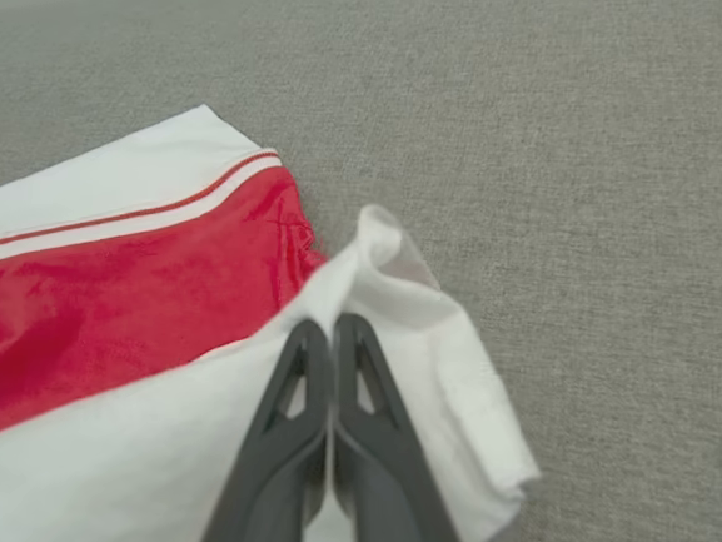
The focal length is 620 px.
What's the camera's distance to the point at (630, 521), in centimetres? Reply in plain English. About 16.0 centimetres from the camera.
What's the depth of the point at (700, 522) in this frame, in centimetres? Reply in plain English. 15.7 centimetres or so.
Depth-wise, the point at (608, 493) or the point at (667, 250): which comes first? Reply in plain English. It's the point at (608, 493).
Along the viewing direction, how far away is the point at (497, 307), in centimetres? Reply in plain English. Estimated at 19.8 centimetres.
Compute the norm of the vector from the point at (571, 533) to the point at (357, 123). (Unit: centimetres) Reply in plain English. I'd say 17.4 centimetres.
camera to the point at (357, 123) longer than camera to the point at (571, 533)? yes
